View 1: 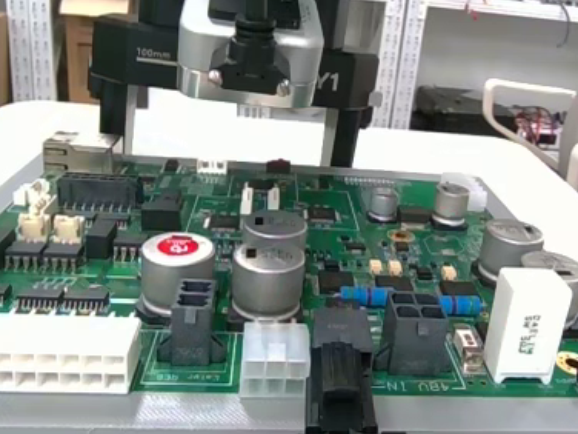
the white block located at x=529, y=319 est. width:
1.8 cm.
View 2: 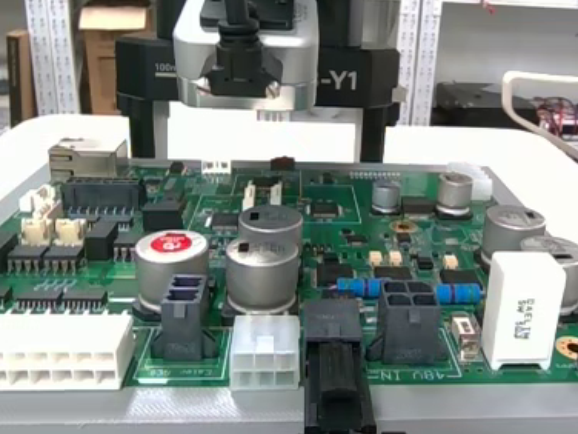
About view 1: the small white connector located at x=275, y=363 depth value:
13.5 cm.
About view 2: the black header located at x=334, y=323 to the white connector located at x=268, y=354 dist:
1.7 cm.
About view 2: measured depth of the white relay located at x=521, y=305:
14.5 cm.
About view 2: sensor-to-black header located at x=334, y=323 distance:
14.1 cm.
